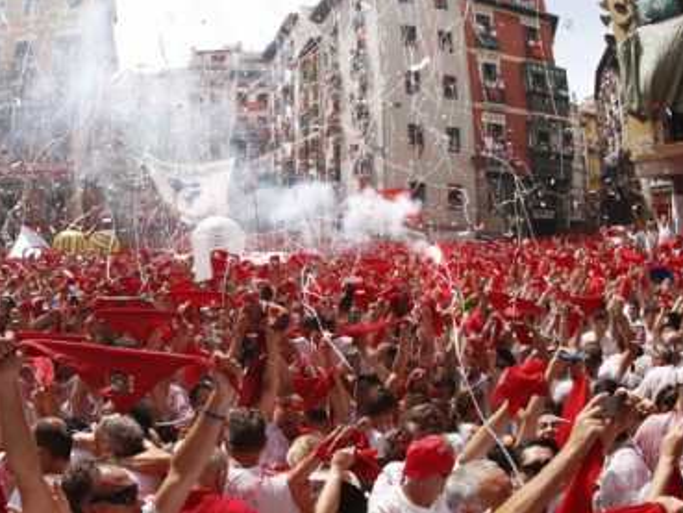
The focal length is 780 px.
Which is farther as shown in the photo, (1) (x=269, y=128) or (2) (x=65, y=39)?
(1) (x=269, y=128)

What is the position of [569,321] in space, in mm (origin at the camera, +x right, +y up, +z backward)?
(2268, -644, -8339)

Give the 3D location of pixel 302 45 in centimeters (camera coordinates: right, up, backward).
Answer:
(-206, 1107, -4049)

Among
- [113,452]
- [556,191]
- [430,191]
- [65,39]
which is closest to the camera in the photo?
[113,452]

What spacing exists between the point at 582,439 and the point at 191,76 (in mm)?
35851

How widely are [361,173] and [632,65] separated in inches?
555

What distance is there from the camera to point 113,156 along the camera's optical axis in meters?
35.9

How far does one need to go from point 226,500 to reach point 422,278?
28.9ft

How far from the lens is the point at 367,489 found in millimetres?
4150

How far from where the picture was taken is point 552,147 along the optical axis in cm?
4183

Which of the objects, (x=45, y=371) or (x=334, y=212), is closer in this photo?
(x=45, y=371)

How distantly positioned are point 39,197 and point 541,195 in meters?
25.6

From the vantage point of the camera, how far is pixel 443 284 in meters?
11.3

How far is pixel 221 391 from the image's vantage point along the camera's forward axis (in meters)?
2.87

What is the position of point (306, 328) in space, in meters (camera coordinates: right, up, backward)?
(-0.36, -0.70, -7.68)

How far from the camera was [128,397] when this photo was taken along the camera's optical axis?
4.00m

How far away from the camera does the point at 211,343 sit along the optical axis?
7.37m

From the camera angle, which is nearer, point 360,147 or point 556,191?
point 360,147

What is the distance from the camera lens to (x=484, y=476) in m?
3.08

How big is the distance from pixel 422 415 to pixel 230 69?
108ft

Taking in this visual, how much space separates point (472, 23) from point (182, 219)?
21241 millimetres

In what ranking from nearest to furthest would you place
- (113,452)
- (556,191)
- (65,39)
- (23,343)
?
(113,452)
(23,343)
(65,39)
(556,191)

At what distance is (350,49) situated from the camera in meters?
34.3
